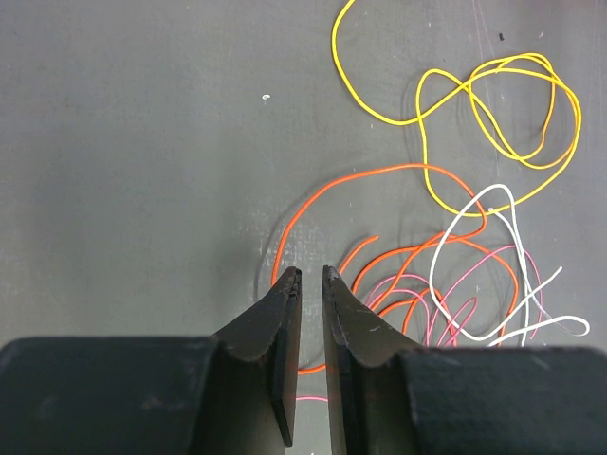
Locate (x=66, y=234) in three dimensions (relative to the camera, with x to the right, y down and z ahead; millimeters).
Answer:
(-93, 2, 141)

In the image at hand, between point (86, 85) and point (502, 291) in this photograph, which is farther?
point (502, 291)

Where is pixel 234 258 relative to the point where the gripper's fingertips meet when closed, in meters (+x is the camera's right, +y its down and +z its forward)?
(-0.035, -0.005, 0.023)

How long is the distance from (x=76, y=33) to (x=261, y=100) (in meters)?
0.077

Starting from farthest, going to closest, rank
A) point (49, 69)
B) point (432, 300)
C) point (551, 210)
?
point (551, 210), point (432, 300), point (49, 69)

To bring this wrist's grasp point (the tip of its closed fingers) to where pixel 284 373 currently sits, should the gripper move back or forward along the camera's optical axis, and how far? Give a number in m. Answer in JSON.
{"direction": "back", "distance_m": 0.074}

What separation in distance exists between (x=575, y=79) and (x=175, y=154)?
0.325 meters

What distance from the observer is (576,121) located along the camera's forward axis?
0.287 metres

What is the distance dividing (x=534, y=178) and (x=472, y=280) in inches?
3.91

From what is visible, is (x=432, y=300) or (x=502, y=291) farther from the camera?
(x=502, y=291)

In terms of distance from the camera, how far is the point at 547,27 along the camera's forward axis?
28.3 cm

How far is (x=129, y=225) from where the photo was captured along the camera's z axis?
0.497 feet

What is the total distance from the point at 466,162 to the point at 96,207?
0.215 meters

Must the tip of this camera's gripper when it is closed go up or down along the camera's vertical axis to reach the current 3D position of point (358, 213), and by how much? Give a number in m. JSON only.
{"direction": "up", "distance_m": 0.027}

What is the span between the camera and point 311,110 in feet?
0.622

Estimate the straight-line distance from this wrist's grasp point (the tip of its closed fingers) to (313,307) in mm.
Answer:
48

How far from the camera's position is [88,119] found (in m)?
0.144

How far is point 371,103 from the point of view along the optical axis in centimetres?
20.7

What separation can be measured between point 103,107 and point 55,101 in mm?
16

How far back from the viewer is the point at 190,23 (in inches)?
6.35

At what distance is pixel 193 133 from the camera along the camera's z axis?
163 millimetres

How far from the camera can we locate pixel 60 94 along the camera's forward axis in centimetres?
14.0

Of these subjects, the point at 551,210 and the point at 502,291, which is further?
the point at 551,210

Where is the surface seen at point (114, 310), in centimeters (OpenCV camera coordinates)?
(-7.9, 3.3, 14.9)

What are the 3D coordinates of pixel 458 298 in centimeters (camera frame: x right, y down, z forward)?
(9.8, 4.6, 24.2)

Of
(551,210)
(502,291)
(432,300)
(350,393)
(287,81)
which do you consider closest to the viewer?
(350,393)

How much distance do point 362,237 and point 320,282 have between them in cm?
3.5
